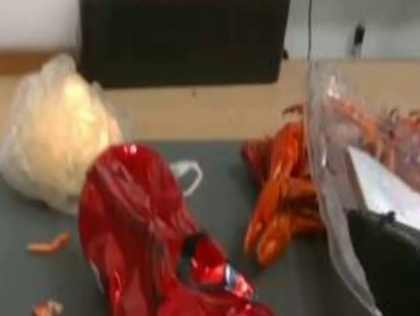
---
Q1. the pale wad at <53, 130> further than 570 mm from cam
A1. No

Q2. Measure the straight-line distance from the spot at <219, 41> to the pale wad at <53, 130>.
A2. About 302 mm

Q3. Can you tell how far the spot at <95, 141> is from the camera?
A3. About 307 mm

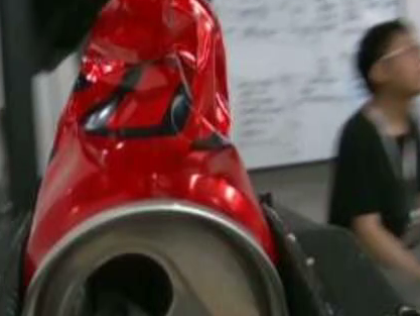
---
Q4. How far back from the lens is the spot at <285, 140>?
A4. About 2780 mm

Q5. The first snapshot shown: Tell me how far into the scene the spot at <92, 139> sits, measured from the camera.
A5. About 305 mm

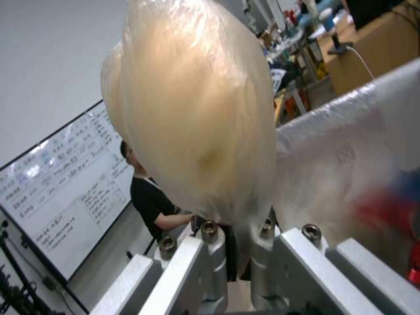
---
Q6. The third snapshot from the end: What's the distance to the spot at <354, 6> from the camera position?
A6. About 2900 mm

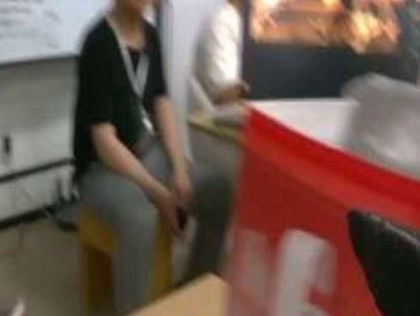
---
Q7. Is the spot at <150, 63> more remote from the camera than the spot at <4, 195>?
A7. No

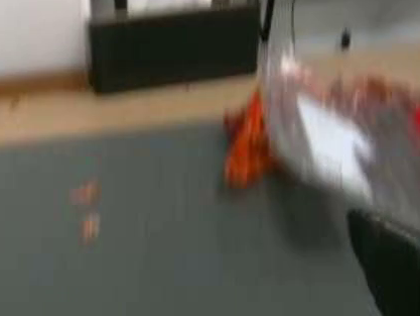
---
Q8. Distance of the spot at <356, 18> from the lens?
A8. About 3057 mm

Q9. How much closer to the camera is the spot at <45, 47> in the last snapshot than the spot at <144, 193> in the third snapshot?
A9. 932 mm

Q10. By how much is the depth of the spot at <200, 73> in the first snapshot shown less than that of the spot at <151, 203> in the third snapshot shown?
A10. 1072 mm

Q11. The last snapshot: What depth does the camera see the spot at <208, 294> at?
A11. About 282 mm

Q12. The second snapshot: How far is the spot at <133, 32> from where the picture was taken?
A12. About 130 mm

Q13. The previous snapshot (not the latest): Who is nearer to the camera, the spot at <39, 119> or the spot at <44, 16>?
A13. The spot at <44, 16>

